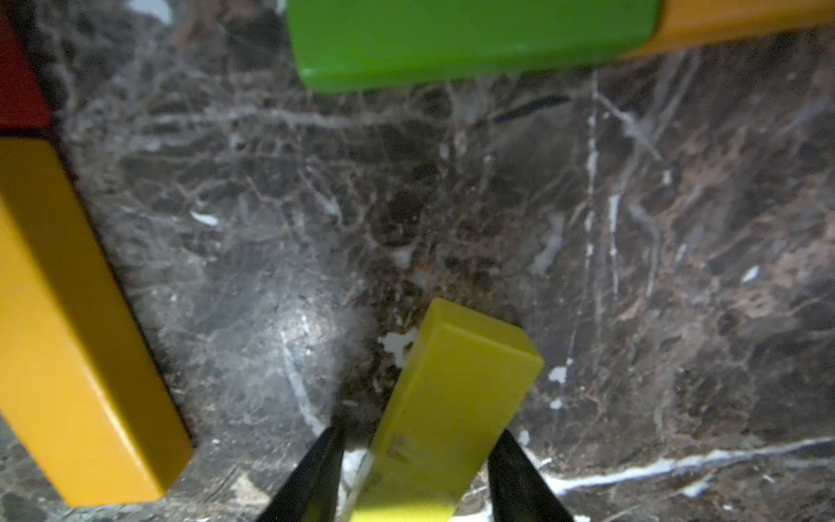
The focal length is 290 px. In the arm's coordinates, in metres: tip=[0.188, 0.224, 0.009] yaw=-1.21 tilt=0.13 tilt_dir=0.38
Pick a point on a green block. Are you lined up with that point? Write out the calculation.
Green block: at (363, 44)
Where the gripper would land: (415, 433)
Offset right in the picture ≈ -0.009 m
Offset up in the picture ≈ 0.095 m
Picture right, in the arm's axes = (cos(yaw), sin(yaw)) = (cos(-1.21), sin(-1.21)) = (0.353, -0.936)
Picture up, in the arm's axes = (-sin(yaw), cos(yaw)) = (0.936, 0.353)
Move = offset right × picture right + offset up × picture up = -0.009 × (0.353, -0.936) + 0.095 × (0.936, 0.353) = (0.086, 0.042) m
Target = tip + move = (0.188, 0.224) + (0.086, 0.042) = (0.274, 0.266) m
Length of the move = √(0.086² + 0.042²) = 0.096 m
Lined up (within 0.02 m)? 0.096 ≥ 0.02, so no
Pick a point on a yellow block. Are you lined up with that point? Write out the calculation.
Yellow block: at (85, 403)
Where the gripper would land: (415, 433)
Offset right in the picture ≈ -0.081 m
Offset up in the picture ≈ 0.025 m
Picture right, in the arm's axes = (cos(yaw), sin(yaw)) = (cos(-1.21), sin(-1.21)) = (0.353, -0.936)
Picture up, in the arm's axes = (-sin(yaw), cos(yaw)) = (0.936, 0.353)
Move = offset right × picture right + offset up × picture up = -0.081 × (0.353, -0.936) + 0.025 × (0.936, 0.353) = (-0.005, 0.085) m
Target = tip + move = (0.188, 0.224) + (-0.005, 0.085) = (0.183, 0.309) m
Length of the move = √((-0.005)² + 0.085²) = 0.085 m
Lined up (within 0.02 m)? 0.085 ≥ 0.02, so no
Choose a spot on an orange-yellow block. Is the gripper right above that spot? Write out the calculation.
Orange-yellow block: at (694, 22)
Where the gripper would land: (415, 433)
Offset right in the picture ≈ 0.046 m
Offset up in the picture ≈ 0.098 m
Picture right, in the arm's axes = (cos(yaw), sin(yaw)) = (cos(-1.21), sin(-1.21)) = (0.353, -0.936)
Picture up, in the arm's axes = (-sin(yaw), cos(yaw)) = (0.936, 0.353)
Move = offset right × picture right + offset up × picture up = 0.046 × (0.353, -0.936) + 0.098 × (0.936, 0.353) = (0.108, -0.008) m
Target = tip + move = (0.188, 0.224) + (0.108, -0.008) = (0.296, 0.216) m
Length of the move = √(0.108² + (-0.008)²) = 0.108 m
Lined up (within 0.02 m)? 0.108 ≥ 0.02, so no
